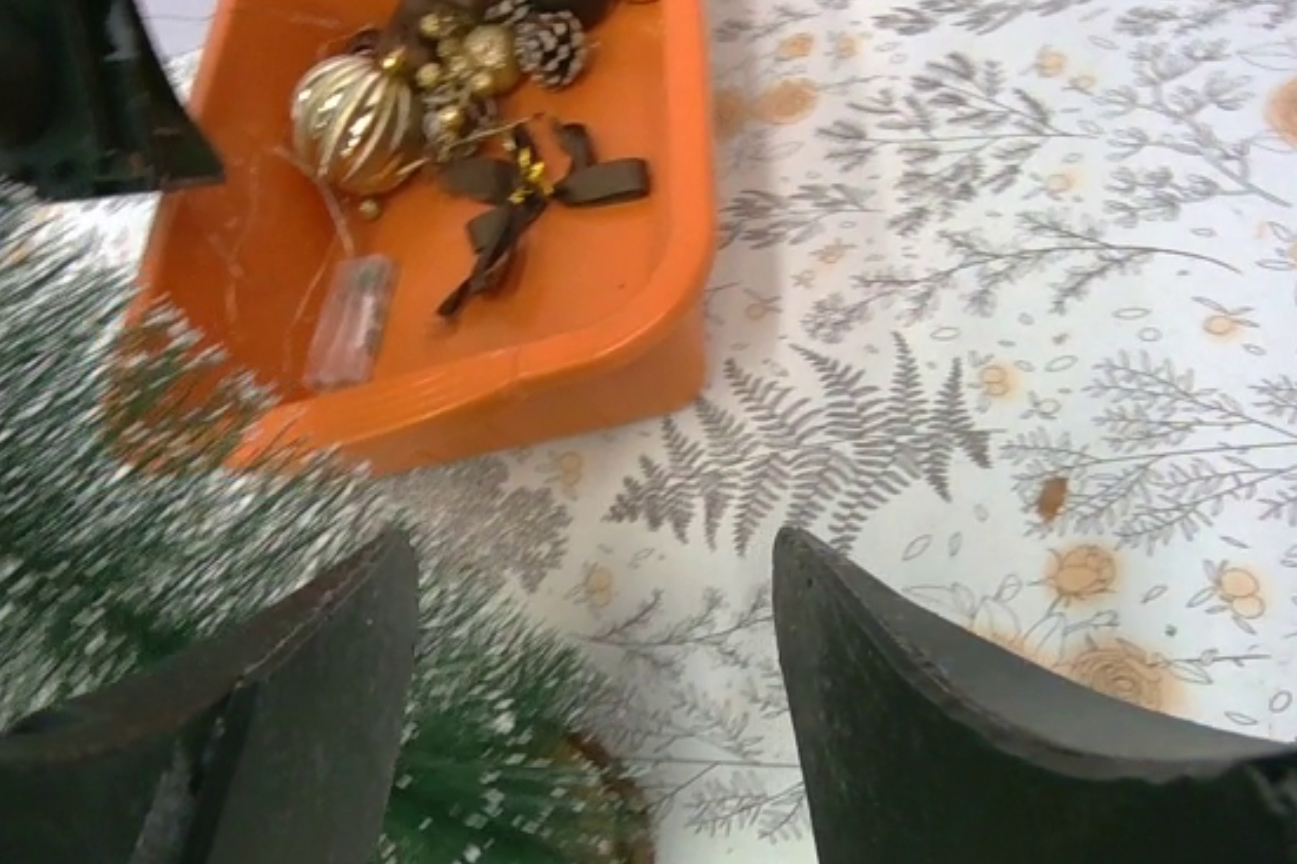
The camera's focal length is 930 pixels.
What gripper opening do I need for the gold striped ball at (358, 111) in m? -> The gold striped ball at (358, 111): about 0.069 m.
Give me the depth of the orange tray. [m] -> The orange tray sits about 0.307 m away.
